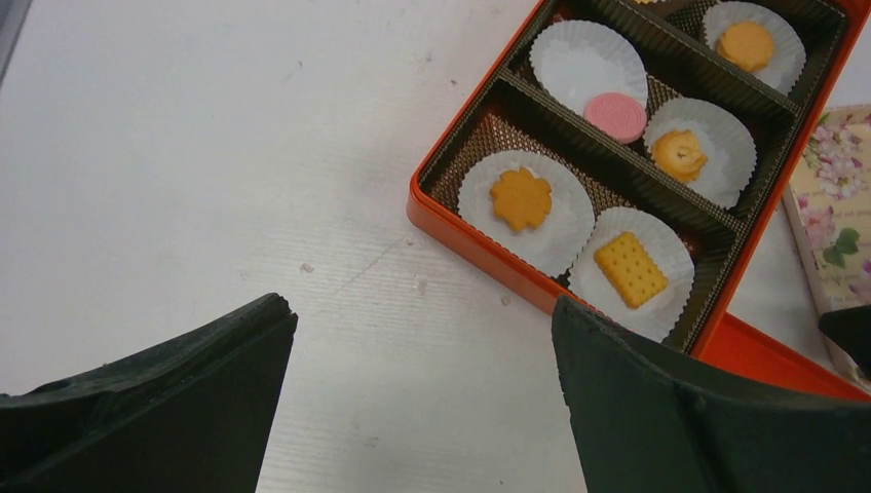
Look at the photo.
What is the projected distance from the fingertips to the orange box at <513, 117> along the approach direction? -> Along the tool axis, the orange box sits beyond the tool tip by 0.194 m.
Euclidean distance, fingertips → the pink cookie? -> Straight-line range from the fingertips to the pink cookie: 0.257 m.
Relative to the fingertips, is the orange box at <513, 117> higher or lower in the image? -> The orange box at <513, 117> is higher in the image.
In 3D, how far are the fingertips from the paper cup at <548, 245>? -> The straight-line distance between the gripper tips and the paper cup at <548, 245> is 0.180 m.
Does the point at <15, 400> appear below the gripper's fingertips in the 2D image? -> Yes.
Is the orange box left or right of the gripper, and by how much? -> The left-right offset of the orange box with respect to the end effector is 0.060 m right.
